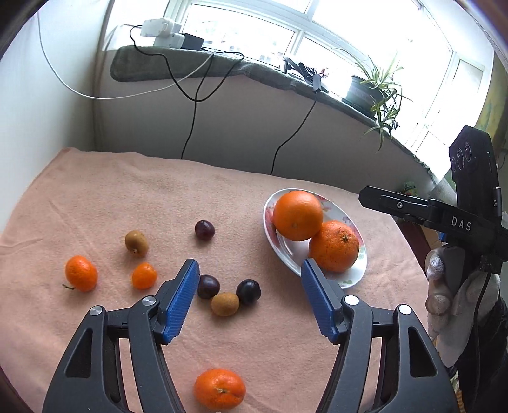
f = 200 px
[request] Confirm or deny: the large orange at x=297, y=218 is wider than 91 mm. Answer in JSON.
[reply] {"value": false}
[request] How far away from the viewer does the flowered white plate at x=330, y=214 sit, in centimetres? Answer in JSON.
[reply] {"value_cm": 32.2}
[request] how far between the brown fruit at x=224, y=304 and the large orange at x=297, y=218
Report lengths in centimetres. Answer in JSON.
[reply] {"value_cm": 12.2}
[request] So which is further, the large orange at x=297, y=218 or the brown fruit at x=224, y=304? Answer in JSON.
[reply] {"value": "large orange"}
